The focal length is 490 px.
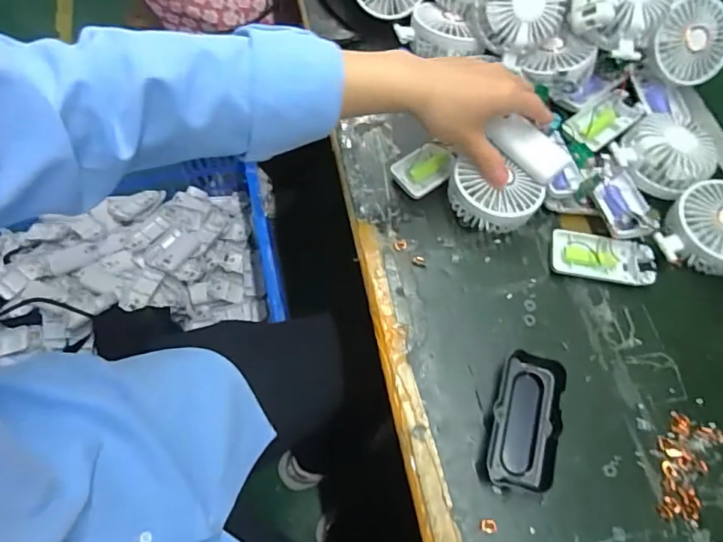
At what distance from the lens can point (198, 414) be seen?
49.2 cm

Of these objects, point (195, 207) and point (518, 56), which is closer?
point (518, 56)

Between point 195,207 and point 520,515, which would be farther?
point 195,207

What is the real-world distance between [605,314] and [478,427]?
6.27 inches

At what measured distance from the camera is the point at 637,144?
0.474 meters

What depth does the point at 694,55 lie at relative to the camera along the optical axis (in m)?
0.506

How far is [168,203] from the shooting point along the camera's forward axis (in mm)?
1006

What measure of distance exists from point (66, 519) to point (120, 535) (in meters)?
0.065

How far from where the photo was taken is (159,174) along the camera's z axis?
1.006m

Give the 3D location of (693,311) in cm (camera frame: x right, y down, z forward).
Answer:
(30.3, 3.7, 44.8)

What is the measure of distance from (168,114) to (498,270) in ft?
1.024

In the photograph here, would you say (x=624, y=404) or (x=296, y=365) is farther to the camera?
(x=296, y=365)

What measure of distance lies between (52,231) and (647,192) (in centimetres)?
100.8

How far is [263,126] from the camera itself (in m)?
0.360

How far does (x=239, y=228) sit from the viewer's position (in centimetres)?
101.6

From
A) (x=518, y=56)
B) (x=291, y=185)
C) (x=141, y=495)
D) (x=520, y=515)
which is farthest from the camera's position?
(x=291, y=185)

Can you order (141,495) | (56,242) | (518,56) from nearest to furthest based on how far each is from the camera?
1. (141,495)
2. (518,56)
3. (56,242)

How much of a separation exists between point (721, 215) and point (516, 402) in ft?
0.832

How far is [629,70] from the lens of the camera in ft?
1.751

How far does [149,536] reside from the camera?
0.419 metres

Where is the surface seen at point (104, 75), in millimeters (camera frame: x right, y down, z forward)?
(-156, -118, 297)

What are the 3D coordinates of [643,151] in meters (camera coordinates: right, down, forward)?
(0.270, -0.114, 0.470)

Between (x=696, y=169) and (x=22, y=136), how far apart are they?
1.771 feet
